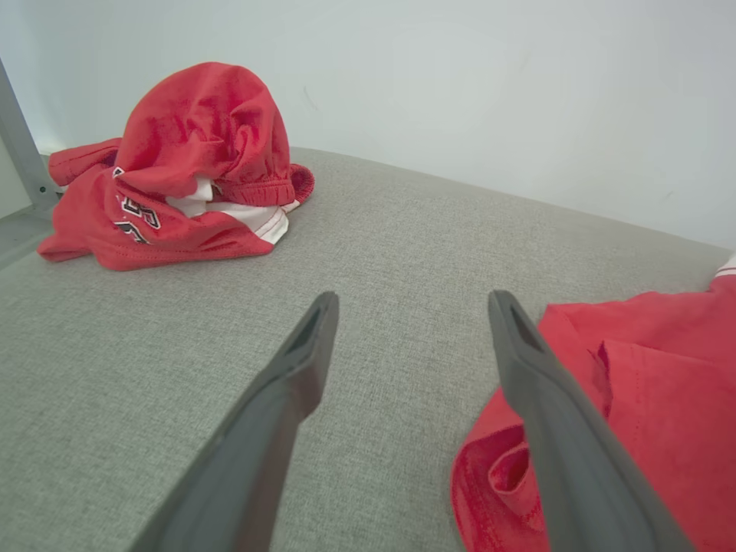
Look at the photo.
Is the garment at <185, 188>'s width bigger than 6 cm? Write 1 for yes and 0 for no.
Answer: 1
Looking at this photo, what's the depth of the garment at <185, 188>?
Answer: 21.5 cm
